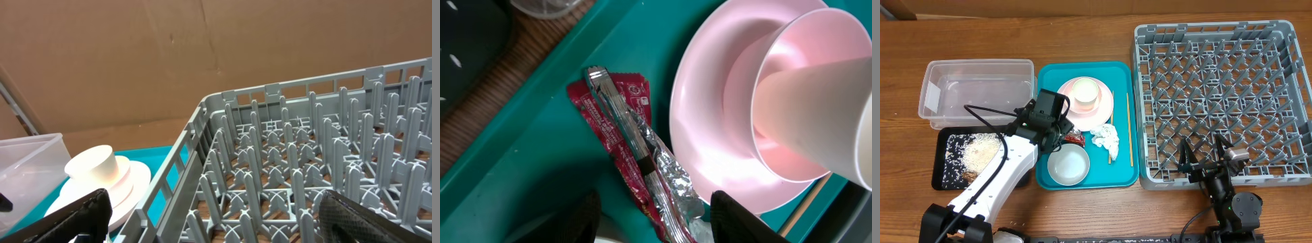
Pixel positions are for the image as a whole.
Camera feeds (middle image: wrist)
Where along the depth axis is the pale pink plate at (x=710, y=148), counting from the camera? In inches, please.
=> 7.2 inches
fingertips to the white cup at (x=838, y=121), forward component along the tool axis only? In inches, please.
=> 1.1 inches
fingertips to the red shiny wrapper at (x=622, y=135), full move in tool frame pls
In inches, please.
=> left 0.8 inches / up 0.2 inches / forward 1.9 inches
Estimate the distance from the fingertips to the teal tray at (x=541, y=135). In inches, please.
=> 3.7 inches
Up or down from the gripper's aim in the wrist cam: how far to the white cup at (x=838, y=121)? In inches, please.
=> up 0.9 inches
